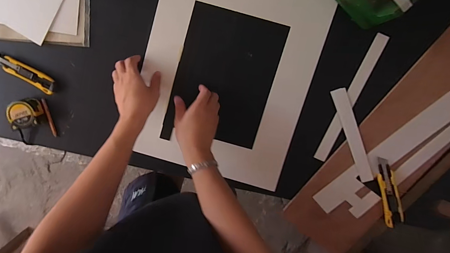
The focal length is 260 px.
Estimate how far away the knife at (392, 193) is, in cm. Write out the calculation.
Edge pixels: (382, 158), (394, 227)
Physical span across the view ≈ 15.5 cm
Apparent span = √((394 − 382)² + (227 − 158)²) = 70 px
Depth = focal length × physical span / apparent span = 260 × 15.5 / 70 = 57.6 cm
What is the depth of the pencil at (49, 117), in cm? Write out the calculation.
Edge pixels: (42, 98), (56, 137)
Physical span across the view ≈ 9.5 cm
Apparent span = √((56 − 42)² + (137 − 98)²) = 41 px
Depth = focal length × physical span / apparent span = 260 × 9.5 / 41 = 60.2 cm
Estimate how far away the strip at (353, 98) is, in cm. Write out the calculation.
Edge pixels: (383, 34), (318, 160)
Physical span across the view ≈ 31.0 cm
Apparent span = √((383 − 318)² + (160 − 34)²) = 142 px
Depth = focal length × physical span / apparent span = 260 × 31.0 / 142 = 56.8 cm
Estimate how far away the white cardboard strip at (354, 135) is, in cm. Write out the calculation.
Edge pixels: (337, 89), (368, 181)
Physical span across the view ≈ 21.6 cm
Apparent span = √((368 − 337)² + (181 − 89)²) = 97 px
Depth = focal length × physical span / apparent span = 260 × 21.6 / 97 = 57.9 cm
